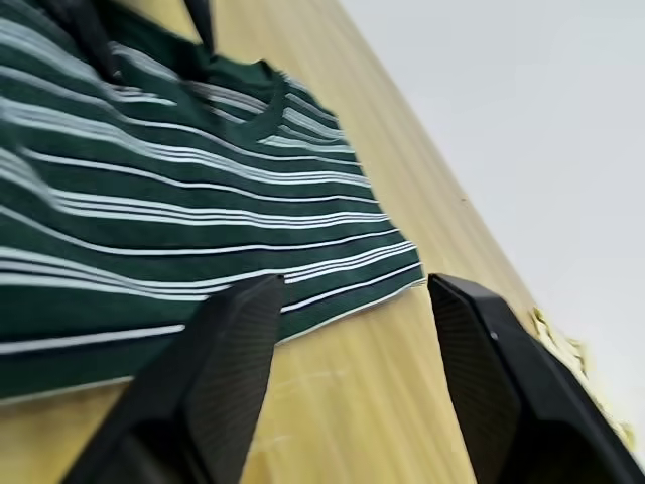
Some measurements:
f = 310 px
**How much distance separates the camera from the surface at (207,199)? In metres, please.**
0.184

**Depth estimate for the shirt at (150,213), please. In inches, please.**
6.2

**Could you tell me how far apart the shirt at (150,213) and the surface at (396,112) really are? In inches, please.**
23.1

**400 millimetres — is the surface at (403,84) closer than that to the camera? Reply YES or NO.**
NO

